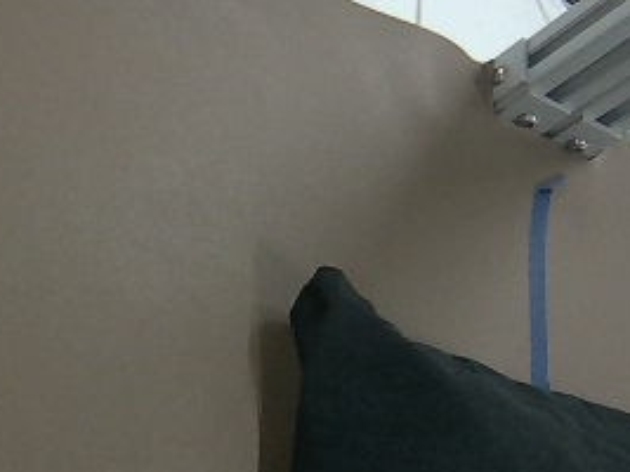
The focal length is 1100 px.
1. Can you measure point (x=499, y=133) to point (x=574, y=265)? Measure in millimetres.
73
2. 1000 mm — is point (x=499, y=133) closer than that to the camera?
Yes
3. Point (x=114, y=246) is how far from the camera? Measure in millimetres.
401
